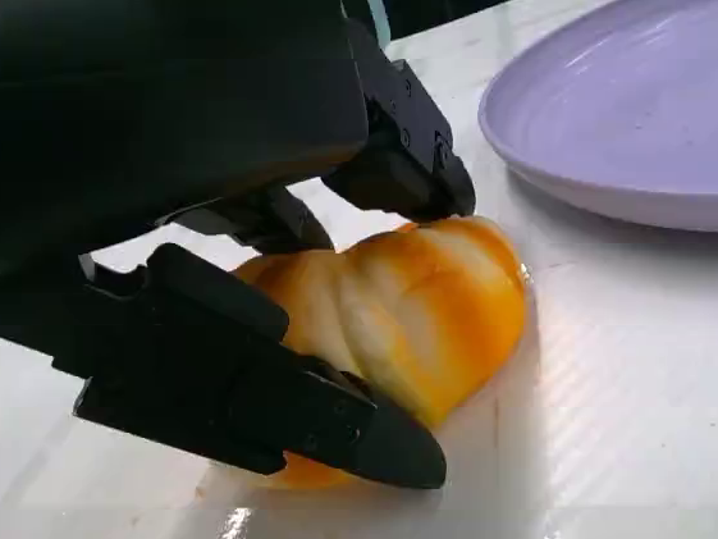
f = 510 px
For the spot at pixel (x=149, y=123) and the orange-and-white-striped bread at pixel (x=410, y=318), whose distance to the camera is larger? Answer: the orange-and-white-striped bread at pixel (x=410, y=318)
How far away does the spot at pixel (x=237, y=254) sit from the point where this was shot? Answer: approx. 26.0cm
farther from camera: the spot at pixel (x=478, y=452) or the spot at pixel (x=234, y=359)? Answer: the spot at pixel (x=478, y=452)
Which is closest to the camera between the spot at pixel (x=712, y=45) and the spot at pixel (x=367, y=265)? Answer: the spot at pixel (x=367, y=265)
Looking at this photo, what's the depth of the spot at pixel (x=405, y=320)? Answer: approx. 12.0cm
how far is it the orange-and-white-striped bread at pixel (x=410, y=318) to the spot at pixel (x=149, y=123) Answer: approx. 7.5cm
